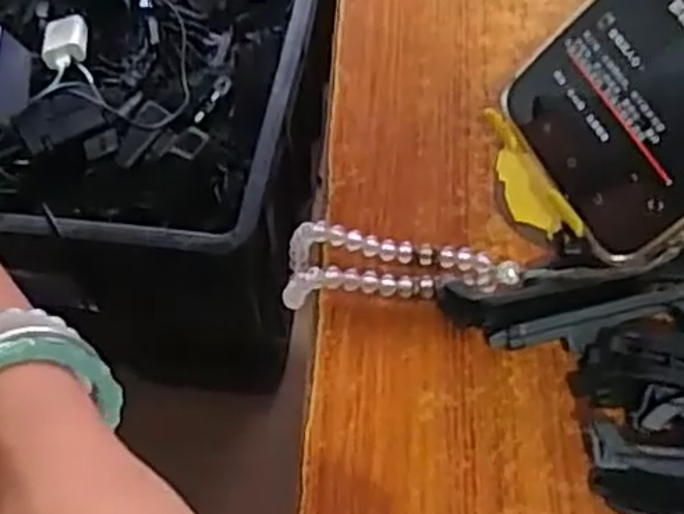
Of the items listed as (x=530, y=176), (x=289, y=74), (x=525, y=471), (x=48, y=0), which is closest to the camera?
(x=525, y=471)

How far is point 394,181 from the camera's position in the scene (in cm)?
34.2

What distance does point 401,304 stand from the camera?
31.7cm

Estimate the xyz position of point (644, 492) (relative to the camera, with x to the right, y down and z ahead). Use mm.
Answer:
(93, 71, 271)

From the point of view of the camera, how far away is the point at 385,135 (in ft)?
1.158

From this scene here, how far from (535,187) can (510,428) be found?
0.323 ft

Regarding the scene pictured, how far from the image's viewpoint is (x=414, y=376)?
0.993ft

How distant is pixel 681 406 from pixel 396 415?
0.092 meters

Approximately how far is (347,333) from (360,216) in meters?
0.049

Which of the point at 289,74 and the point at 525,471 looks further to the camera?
the point at 289,74

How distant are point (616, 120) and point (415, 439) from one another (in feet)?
0.415

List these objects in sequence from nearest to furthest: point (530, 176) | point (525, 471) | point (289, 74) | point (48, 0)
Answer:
point (525, 471) → point (530, 176) → point (289, 74) → point (48, 0)

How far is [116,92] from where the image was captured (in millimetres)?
814

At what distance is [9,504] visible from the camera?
0.676 feet

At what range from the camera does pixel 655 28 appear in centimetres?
27.0

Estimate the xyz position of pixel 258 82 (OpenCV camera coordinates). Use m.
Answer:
(-0.080, -0.168, 0.793)

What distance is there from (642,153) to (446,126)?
0.098 meters

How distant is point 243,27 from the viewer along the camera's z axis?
0.844 meters

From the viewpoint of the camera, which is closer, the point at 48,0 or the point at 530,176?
the point at 530,176

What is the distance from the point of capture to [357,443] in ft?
0.955

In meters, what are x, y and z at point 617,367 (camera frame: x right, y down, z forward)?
(0.090, 0.035, 0.280)

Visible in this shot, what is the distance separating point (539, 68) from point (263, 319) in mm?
669
